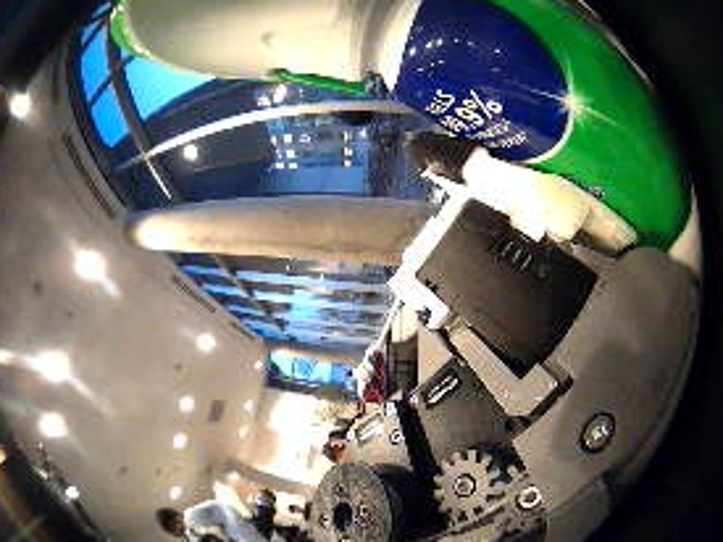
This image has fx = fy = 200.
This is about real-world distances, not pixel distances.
Between point (269,309) and point (216,385), the distance is 2.41 m.
Depth comparison of point (214,422) and point (187,211): the farther is point (214,422).
The 3D distance between point (187,211) and point (240,261) comes to 1.82 m.
From the viewpoint of this photo, point (203,372) is 3.33 m away.
Judging by eye, point (240,261) is 3.27 m from the camera.
Seen from the camera, point (216,385) lies at a depth of 3.68 m.
When point (195,322) and point (269,309) are compared by distance to the camera, the closer is point (195,322).
